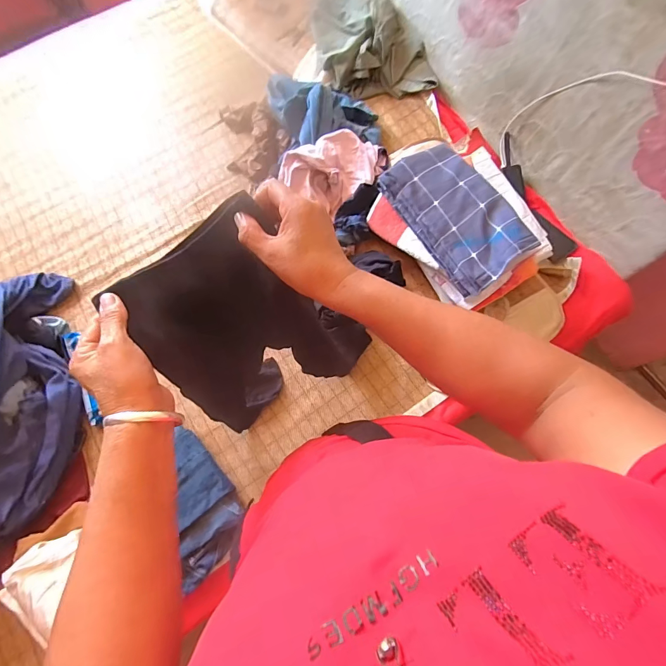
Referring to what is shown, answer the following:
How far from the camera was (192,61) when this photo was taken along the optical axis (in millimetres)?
1307

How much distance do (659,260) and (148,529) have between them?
1252 mm

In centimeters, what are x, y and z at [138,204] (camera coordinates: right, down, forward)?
(-56.6, -37.5, 112.5)

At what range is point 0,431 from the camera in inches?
31.39

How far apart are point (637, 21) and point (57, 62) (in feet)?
5.156

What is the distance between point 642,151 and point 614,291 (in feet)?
1.038

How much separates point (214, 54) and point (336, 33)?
0.458 meters

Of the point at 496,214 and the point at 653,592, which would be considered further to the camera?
the point at 496,214

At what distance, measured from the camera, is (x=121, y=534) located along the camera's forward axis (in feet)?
0.917

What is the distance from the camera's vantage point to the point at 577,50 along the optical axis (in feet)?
2.782

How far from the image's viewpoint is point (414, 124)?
3.767 feet

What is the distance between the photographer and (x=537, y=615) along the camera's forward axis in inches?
5.81

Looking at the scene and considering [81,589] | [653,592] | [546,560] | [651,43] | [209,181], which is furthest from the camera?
[209,181]

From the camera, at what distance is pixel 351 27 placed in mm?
1133

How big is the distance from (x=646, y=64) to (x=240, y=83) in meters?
1.126

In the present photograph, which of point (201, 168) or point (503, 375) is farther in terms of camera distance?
point (201, 168)

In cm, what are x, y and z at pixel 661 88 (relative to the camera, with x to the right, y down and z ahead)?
(66.9, -49.7, 77.1)

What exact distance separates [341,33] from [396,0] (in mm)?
211

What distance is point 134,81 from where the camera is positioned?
1.274 metres

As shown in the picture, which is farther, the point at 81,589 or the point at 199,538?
the point at 199,538

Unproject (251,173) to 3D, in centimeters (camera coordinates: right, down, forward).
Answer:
(-23.5, -46.2, 111.4)

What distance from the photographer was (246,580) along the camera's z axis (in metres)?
0.247

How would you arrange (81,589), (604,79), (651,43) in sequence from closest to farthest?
1. (81,589)
2. (651,43)
3. (604,79)
